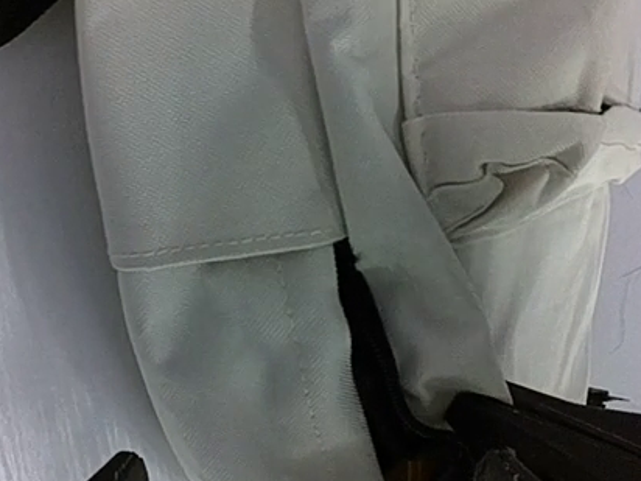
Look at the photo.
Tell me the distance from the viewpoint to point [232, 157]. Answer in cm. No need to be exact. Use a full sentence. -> From the lens, point [232, 157] is about 13 cm away.
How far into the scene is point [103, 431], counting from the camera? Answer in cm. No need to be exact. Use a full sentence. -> Looking through the camera, point [103, 431] is about 20 cm away.
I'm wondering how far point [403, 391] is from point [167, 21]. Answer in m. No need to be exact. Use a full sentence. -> Point [167, 21] and point [403, 391] are 0.12 m apart.
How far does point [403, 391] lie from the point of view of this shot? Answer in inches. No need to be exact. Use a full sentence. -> Point [403, 391] is at a depth of 6 in.
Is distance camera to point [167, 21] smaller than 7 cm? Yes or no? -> no
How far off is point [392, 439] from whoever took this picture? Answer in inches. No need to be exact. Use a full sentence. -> The estimated depth of point [392, 439] from the camera is 6 in.
